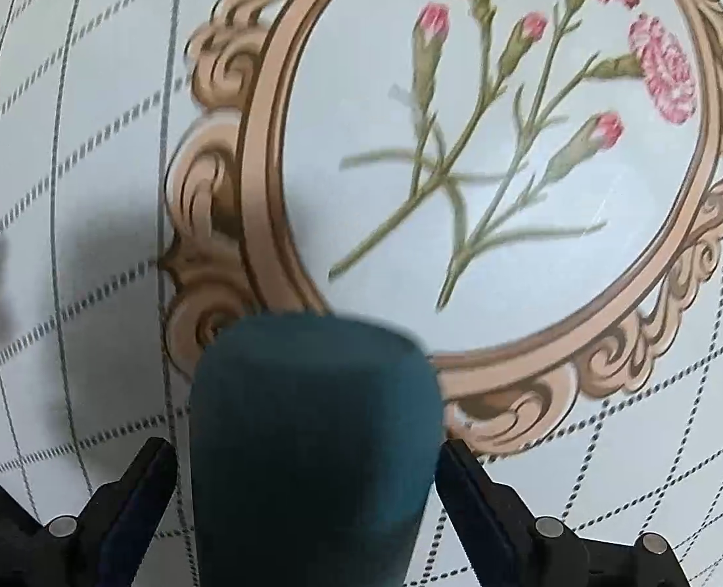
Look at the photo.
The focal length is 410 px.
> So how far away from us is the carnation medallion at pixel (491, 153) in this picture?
around 9.9 cm
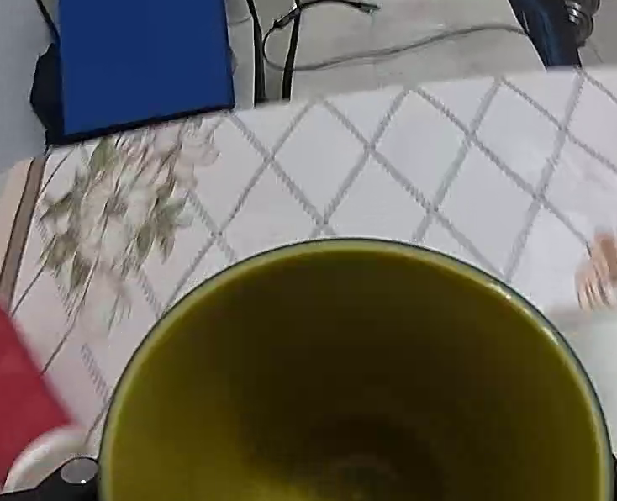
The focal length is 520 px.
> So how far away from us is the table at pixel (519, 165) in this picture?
around 30.7 cm
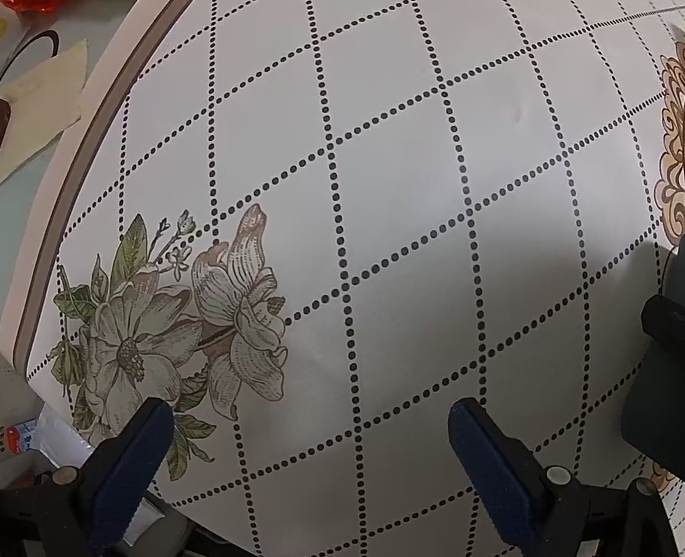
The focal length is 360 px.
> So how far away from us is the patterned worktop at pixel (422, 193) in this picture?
around 14.9 cm
